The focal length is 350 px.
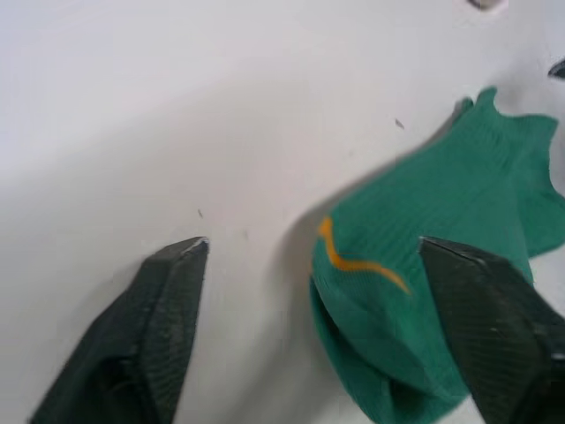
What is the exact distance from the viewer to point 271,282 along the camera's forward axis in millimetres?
121

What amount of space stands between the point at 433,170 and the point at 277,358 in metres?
0.121

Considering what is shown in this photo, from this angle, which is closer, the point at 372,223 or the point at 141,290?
the point at 141,290

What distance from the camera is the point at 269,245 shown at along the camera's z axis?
0.416ft

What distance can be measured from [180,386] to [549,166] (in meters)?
0.300

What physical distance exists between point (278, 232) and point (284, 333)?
0.036 meters

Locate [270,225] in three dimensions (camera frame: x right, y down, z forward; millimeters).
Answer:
(-5, 5, 130)

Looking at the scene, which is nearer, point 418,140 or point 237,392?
point 237,392

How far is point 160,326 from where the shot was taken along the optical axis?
0.065 metres

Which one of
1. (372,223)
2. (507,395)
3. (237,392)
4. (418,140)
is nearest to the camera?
(507,395)

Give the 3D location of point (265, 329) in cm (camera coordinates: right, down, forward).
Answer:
(-0.6, 3.9, 11.3)

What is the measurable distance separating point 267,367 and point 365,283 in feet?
0.138

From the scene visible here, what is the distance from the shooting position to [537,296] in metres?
0.065

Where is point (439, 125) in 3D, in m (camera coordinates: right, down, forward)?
(0.099, -0.054, 0.217)

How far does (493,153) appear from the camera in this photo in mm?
214

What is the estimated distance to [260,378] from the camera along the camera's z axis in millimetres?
106

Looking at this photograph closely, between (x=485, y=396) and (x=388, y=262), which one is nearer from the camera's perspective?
(x=485, y=396)

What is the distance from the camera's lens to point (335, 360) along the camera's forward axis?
10.8 cm

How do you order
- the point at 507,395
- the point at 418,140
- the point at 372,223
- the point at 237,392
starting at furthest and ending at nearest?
the point at 418,140 → the point at 372,223 → the point at 237,392 → the point at 507,395

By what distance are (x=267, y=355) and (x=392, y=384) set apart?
0.040 m

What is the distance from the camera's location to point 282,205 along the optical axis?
136 millimetres

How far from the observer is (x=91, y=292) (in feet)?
0.324

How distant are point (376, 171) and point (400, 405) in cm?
10.2
